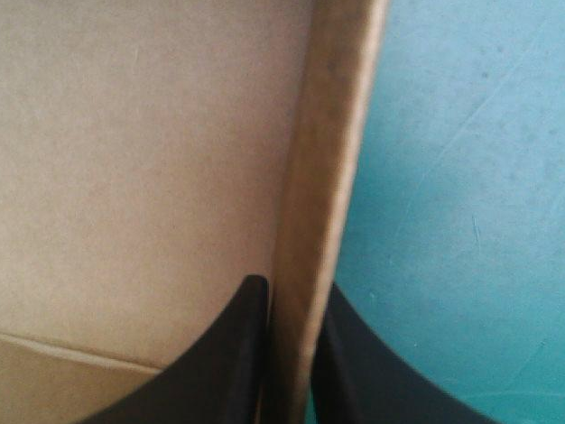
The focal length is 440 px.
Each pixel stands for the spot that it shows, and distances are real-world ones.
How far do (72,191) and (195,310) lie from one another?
0.070 meters

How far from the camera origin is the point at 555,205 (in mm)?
166

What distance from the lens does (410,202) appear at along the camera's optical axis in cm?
17.3

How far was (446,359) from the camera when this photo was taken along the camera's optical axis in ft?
0.619

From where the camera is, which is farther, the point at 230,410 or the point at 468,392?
the point at 468,392

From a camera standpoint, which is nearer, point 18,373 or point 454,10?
point 454,10

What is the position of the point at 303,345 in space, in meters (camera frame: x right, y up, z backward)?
(0.004, -0.028, -0.096)

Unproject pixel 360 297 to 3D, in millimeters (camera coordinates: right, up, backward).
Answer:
(32, -35, -186)

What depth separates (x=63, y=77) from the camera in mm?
171

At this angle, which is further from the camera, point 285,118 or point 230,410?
point 285,118

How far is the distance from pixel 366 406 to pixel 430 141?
0.122m

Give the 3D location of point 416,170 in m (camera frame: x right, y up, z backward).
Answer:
(0.051, 0.016, -0.169)

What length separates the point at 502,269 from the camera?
0.175m

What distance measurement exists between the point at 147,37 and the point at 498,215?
147mm

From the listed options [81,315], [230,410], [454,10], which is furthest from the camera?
[81,315]

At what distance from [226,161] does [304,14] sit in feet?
0.198

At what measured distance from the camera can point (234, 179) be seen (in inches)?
6.83

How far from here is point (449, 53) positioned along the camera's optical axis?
15.7cm

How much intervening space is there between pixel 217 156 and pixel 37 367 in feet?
0.406

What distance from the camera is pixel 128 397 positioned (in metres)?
0.068

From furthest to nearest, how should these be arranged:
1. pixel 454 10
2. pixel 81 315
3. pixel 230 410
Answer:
pixel 81 315, pixel 454 10, pixel 230 410

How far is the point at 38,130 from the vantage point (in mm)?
177

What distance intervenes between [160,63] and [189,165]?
0.040m
